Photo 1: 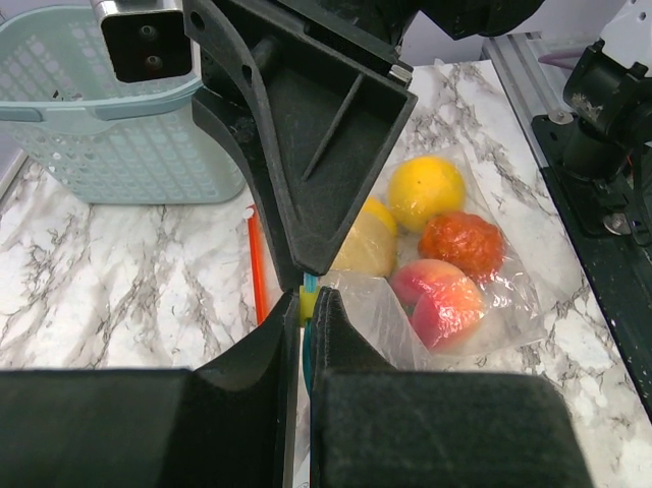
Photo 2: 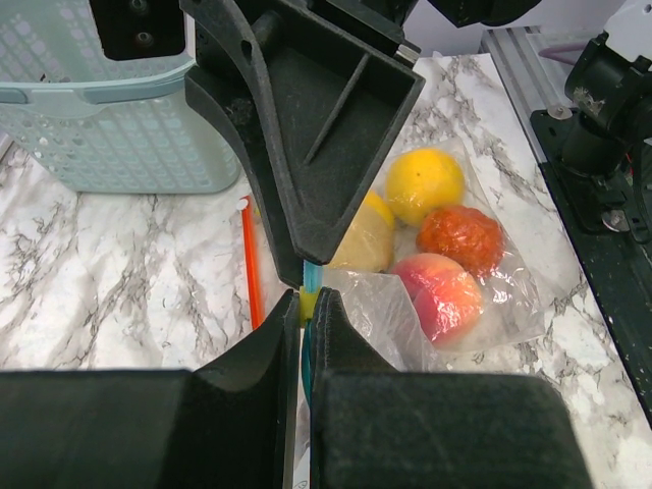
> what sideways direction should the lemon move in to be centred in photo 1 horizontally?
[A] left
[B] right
A
